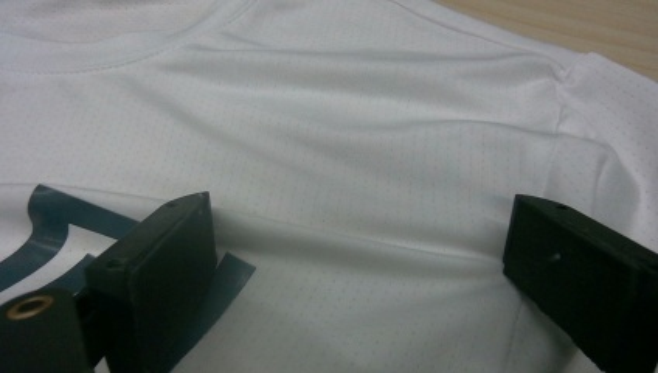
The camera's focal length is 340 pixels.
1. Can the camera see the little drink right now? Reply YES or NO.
NO
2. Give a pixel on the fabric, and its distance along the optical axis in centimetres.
(371, 146), 13cm
